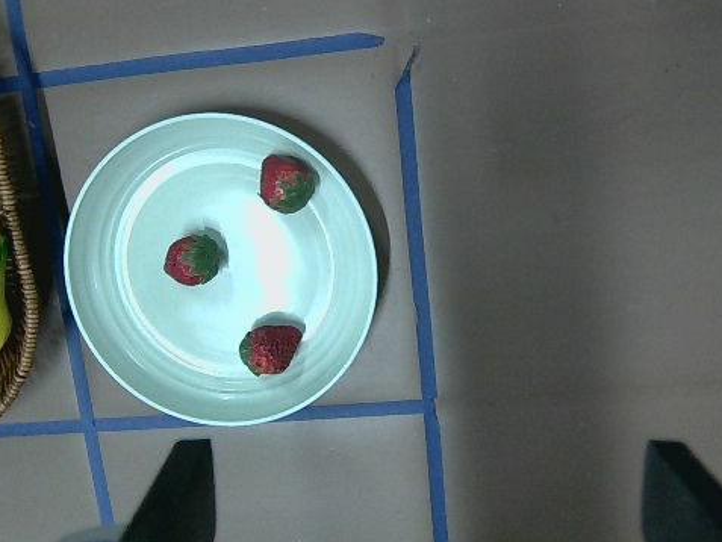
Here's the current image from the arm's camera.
how wide would u say the plate is
Answer in centimeters. Leave out the unit.

19.7

What depth does the camera see the plate at in centimeters? Leave out the unit.

46.4

